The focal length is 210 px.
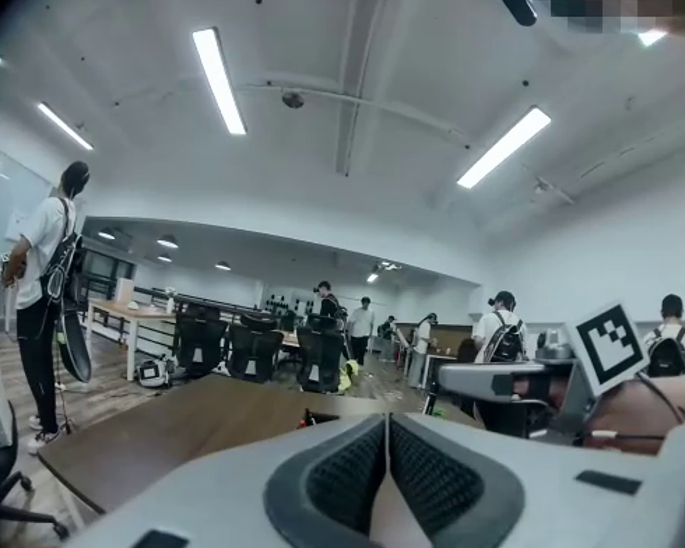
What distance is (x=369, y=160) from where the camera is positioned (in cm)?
297.8

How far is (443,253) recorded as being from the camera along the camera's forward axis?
3.19 metres

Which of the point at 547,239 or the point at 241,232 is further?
the point at 241,232

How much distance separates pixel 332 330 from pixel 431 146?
252.7cm

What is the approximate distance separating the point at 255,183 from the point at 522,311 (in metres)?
4.45

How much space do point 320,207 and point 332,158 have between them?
2.618 feet

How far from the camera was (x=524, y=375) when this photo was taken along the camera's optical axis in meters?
0.12

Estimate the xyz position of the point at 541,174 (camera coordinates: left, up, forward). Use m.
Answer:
(-2.414, 1.395, 1.868)

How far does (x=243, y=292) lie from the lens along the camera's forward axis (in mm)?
5296

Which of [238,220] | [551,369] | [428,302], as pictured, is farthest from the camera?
[428,302]

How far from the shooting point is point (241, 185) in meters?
3.26

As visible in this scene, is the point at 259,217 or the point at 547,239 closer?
the point at 547,239

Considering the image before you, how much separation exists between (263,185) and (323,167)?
98.4 centimetres

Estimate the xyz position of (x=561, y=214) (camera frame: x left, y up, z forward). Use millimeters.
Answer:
(-2774, 914, 1859)

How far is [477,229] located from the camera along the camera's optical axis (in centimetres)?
332.8

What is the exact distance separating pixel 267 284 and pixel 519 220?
16.978ft

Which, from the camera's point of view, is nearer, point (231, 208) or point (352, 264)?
point (231, 208)

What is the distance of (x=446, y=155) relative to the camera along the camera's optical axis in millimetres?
2433

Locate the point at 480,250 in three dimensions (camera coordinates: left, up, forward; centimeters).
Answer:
(-239.9, 47.6, 324.6)

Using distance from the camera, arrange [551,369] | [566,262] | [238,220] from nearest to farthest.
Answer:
[551,369]
[566,262]
[238,220]

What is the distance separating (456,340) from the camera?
144.63 inches

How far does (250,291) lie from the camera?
5302 millimetres

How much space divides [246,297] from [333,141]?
411.4 centimetres
